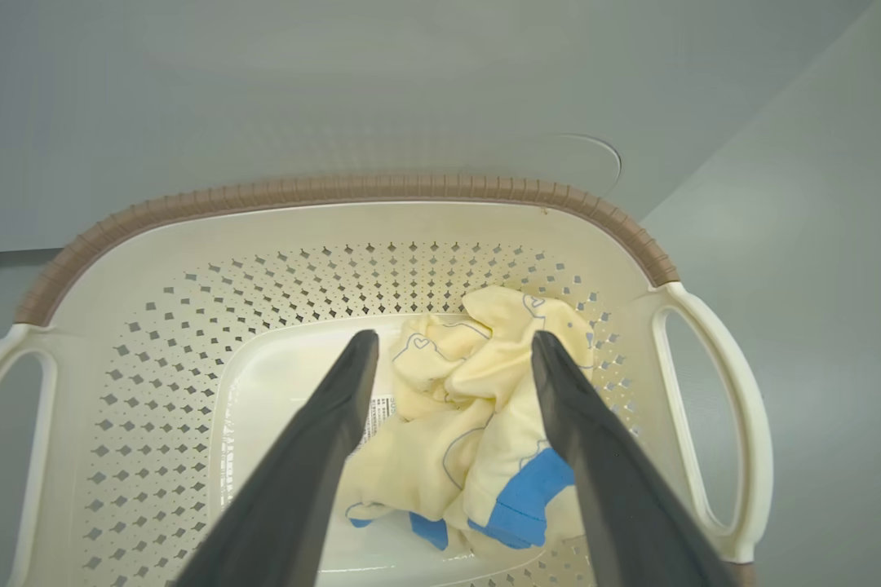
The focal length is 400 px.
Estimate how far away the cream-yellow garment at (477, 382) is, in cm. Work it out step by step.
True size ≈ 12.9 cm
Edges: (438, 520), (505, 288)
Size in the image = √((505 - 438)² + (520 - 288)²) = 241 px
Depth = focal length · true size / size in the image = 400 · 12.9 / 241 = 21.4 cm
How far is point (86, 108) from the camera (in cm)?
16.5
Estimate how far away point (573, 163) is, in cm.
24.6
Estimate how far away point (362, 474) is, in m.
0.226
